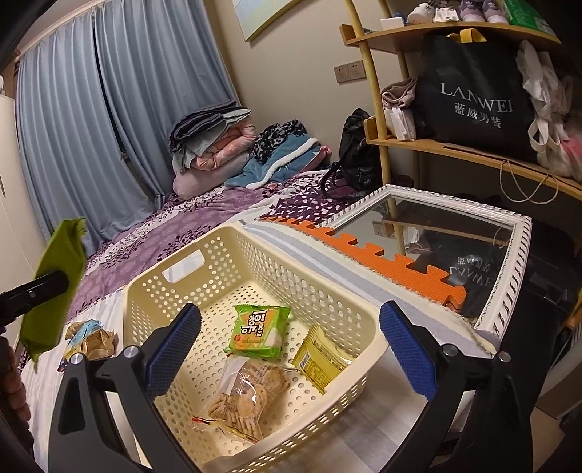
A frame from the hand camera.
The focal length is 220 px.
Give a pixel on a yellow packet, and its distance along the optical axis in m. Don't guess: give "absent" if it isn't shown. <320, 362>, 0.19m
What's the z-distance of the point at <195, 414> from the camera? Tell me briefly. Maybe 0.17m.
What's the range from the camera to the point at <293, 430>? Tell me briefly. About 0.08m.
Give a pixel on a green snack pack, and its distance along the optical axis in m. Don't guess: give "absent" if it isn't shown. <259, 330>, 0.24m
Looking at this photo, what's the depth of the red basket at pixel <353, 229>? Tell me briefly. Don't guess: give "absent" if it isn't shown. absent
